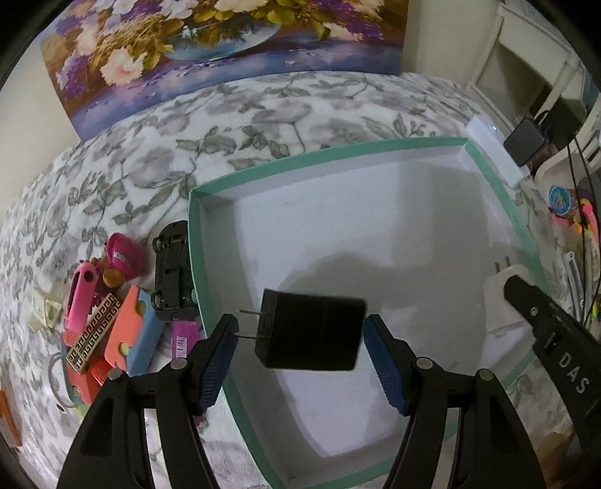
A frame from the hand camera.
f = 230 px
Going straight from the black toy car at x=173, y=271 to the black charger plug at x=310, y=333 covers 10 centimetres.
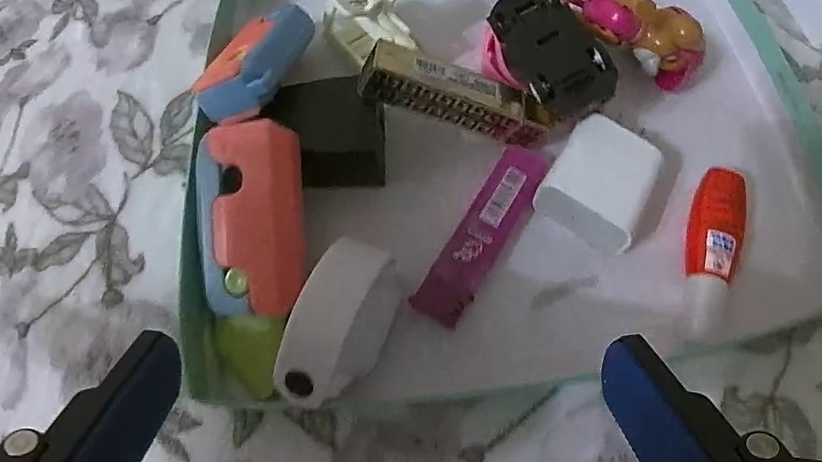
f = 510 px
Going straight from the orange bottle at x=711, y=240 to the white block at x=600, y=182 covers 6 centimetres.
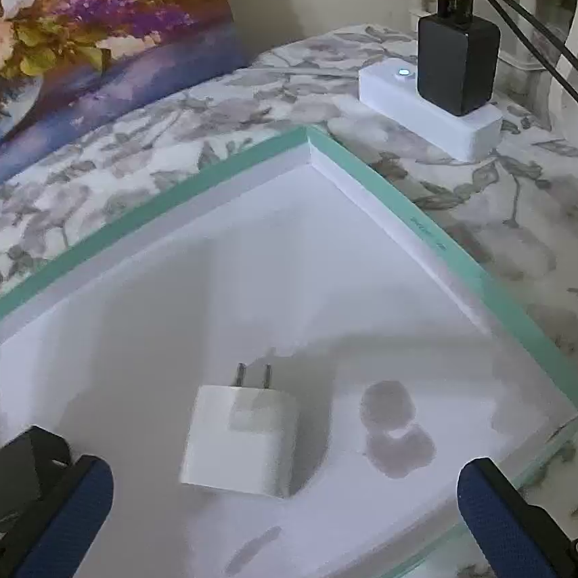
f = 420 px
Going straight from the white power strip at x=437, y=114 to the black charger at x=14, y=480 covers 33 centimetres.
